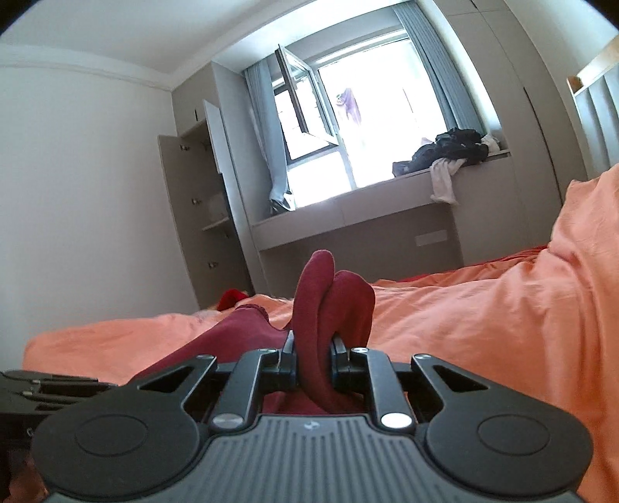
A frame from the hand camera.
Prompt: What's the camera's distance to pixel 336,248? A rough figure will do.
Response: 237 cm

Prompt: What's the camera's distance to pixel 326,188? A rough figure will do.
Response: 252 cm

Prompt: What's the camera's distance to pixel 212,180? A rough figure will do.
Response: 250 cm

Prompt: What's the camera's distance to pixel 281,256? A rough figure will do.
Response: 231 cm

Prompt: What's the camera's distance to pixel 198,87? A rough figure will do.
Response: 204 cm

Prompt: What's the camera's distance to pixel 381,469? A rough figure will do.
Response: 5 cm

